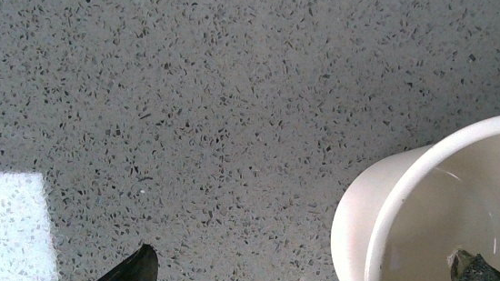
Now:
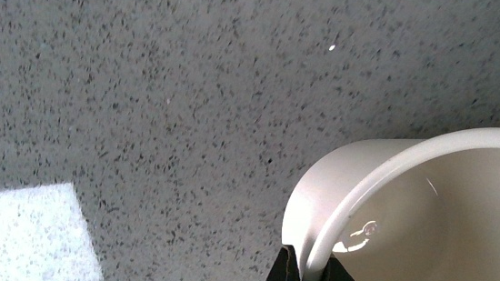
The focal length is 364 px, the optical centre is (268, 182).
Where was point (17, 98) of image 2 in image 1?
[58, 41]
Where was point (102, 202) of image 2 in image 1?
[135, 168]
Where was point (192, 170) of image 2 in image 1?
[243, 146]
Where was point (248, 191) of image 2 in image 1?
[301, 177]
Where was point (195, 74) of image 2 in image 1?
[262, 45]
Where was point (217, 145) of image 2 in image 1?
[275, 123]
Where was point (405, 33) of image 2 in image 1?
[482, 38]
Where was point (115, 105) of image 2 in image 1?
[167, 65]
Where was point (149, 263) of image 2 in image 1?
[179, 243]
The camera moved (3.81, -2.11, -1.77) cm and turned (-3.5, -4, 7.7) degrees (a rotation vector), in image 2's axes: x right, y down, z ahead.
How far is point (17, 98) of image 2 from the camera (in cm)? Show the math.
Same point in image 1: (58, 41)
Lens distortion: small
Without the rotation = (58, 41) rotated by (3.5, 4, -7.7) degrees = (68, 49)
Disparity in x = 68 - 17 = 51 px
Pixels from centre = 68 - 268 = -200 px
Depth = (focal length · move right - pixels from centre · move ahead) / disparity = (364 · 3.81 - (-200) · (-1.77)) / 51 = (1386.84 - 354) / 51 = 1032.84 / 51 = 20.3 cm
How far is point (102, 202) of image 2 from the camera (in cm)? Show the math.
Same point in image 1: (135, 168)
Lens distortion: small
Without the rotation = (135, 168) rotated by (3.5, 4, -7.7) degrees = (161, 162)
Disparity in x = 161 - 102 = 59 px
Pixels from centre = 161 - 268 = -107 px
Depth = (focal length · move right - pixels from centre · move ahead) / disparity = (364 · 3.81 - (-107) · (-1.77)) / 59 = (1386.84 - 189.39) / 59 = 1197.45 / 59 = 20.3 cm
